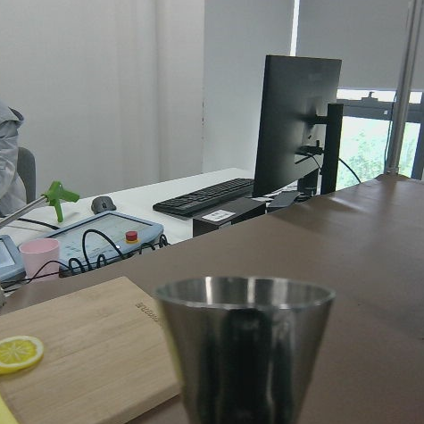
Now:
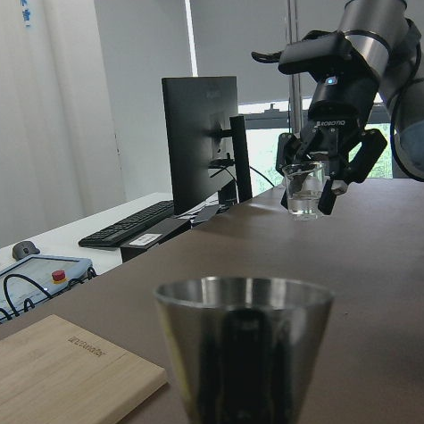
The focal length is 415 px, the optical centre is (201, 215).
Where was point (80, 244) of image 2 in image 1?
[155, 208]
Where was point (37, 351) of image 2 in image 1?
[105, 309]
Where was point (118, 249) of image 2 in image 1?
[190, 220]
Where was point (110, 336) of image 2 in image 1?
hidden
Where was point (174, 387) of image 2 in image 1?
hidden
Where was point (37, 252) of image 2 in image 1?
[114, 208]
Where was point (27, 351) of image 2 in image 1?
[96, 307]
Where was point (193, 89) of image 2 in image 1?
[295, 69]
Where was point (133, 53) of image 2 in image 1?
[234, 21]
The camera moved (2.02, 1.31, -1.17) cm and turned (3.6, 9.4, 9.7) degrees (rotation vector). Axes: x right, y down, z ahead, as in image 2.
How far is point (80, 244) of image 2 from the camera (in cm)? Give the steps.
Match in image 1: (155, 208)
Lens distortion: small
With the camera's turn undone = (155, 208) rotated by (-3.6, -9.4, -9.7) degrees = (86, 248)
Parallax in x = 86 - 80 = 6 px, too small to triangulate
Estimated depth: about 124.7 cm
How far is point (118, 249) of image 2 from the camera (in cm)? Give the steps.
Match in image 1: (190, 220)
Lens distortion: small
With the camera's turn undone = (190, 220) rotated by (-3.6, -9.4, -9.7) degrees = (124, 254)
Parallax in x = 124 - 118 = 6 px, too small to triangulate
Estimated depth: about 118.0 cm
